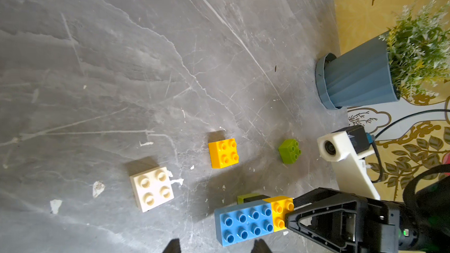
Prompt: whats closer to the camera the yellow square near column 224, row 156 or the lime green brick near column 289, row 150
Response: I'd say the yellow square.

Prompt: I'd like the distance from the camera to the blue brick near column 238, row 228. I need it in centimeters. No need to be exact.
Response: 18 centimeters, roughly.

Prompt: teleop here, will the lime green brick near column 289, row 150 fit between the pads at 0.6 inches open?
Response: no

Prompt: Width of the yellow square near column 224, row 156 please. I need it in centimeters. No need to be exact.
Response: It measures about 3 centimeters.

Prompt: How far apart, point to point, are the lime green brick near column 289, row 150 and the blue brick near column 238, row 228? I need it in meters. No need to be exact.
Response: That's roughly 0.18 meters.

